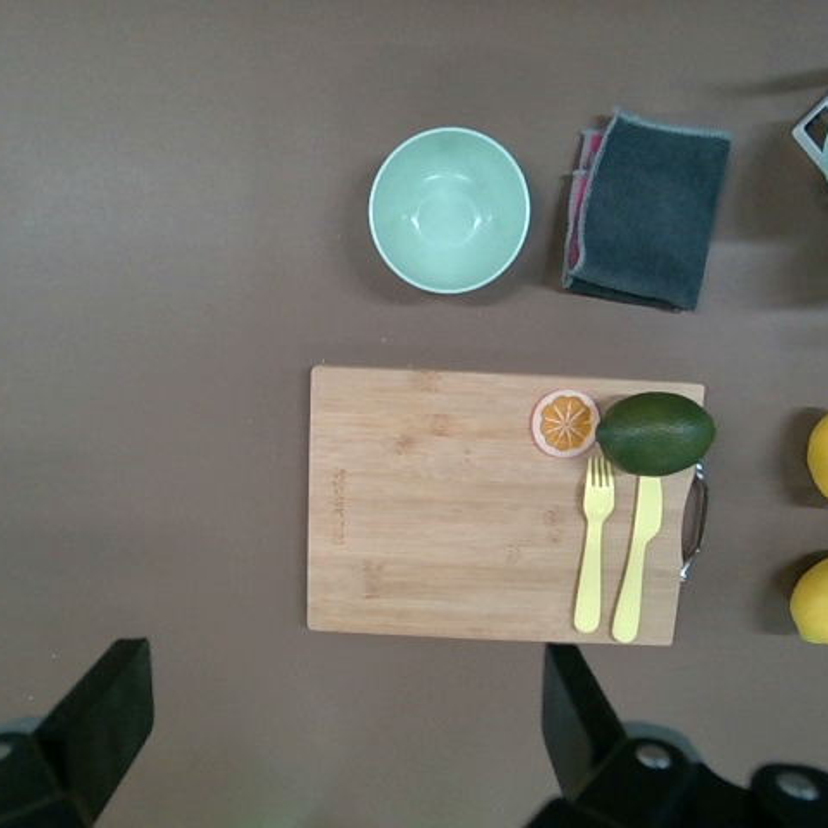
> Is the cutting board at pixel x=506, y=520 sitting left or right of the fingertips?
right
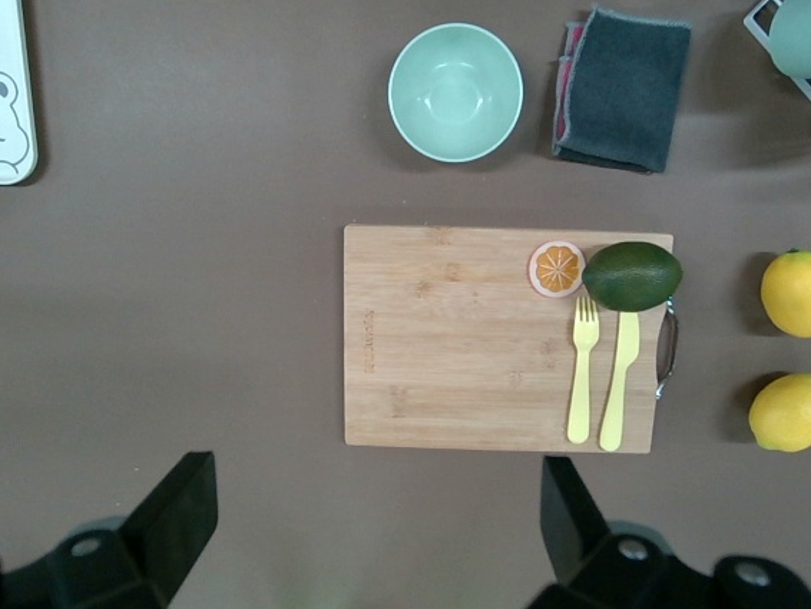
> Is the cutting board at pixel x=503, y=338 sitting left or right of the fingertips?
right
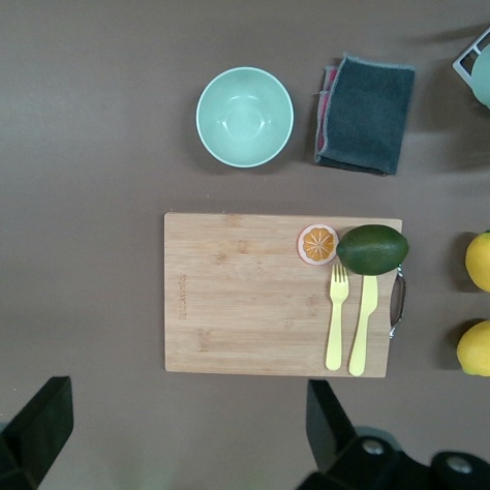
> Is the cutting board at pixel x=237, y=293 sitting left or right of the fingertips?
right
